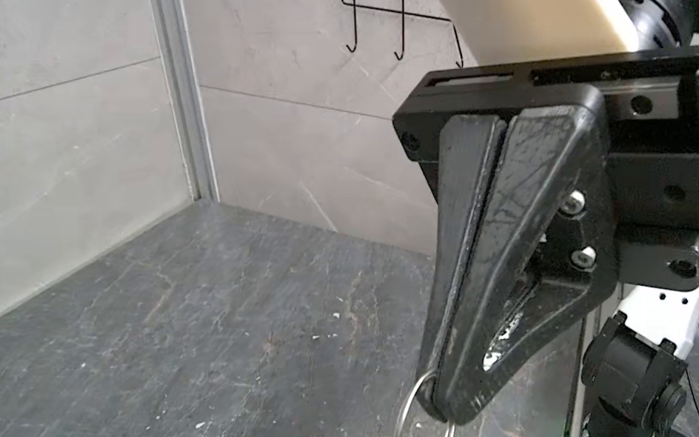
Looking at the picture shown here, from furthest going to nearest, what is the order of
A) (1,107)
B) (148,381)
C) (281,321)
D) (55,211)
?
1. (55,211)
2. (1,107)
3. (281,321)
4. (148,381)

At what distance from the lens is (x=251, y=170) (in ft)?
3.254

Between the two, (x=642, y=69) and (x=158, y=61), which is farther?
(x=158, y=61)

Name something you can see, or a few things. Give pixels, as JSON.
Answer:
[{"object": "small silver split ring", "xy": [409, 404]}]

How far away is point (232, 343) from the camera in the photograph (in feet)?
2.159

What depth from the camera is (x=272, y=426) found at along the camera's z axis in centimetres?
54.2

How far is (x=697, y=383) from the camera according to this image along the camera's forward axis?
1.713 feet

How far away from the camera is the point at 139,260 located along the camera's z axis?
83.1cm

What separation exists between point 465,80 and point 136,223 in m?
0.846

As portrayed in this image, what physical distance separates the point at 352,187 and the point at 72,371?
1.526 feet

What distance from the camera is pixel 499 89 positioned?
0.148 m

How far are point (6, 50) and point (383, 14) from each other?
1.545ft

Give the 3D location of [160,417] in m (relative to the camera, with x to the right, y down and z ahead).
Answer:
(-0.190, 0.198, 0.568)

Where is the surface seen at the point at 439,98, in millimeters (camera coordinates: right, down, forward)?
(31, -36, 162)

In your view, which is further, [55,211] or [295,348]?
[55,211]

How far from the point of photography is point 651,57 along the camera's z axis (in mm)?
125

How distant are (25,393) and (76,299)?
0.532 ft

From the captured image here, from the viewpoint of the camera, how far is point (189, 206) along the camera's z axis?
97.6 centimetres
